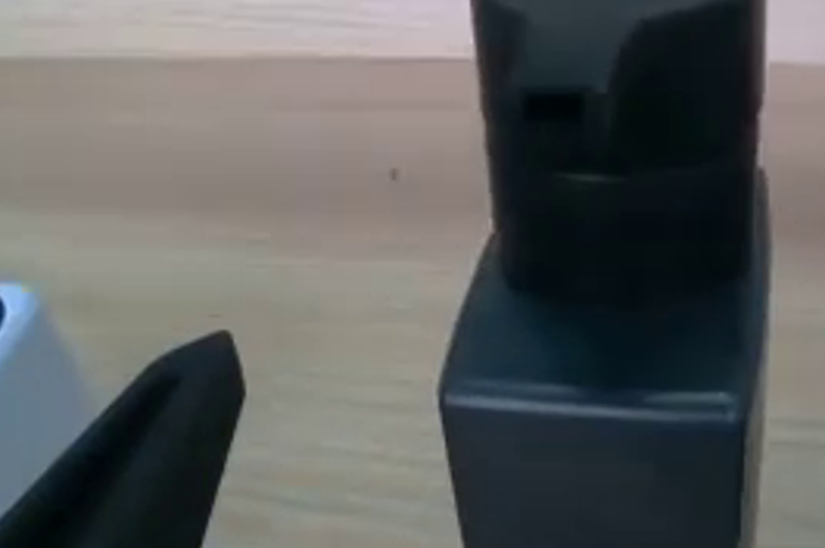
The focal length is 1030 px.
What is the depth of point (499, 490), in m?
0.110
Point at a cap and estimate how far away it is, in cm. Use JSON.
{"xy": [617, 76], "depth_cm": 9.4}
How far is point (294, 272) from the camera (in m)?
0.324
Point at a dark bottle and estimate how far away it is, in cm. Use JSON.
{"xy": [608, 437], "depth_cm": 10.2}
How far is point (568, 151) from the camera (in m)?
0.098
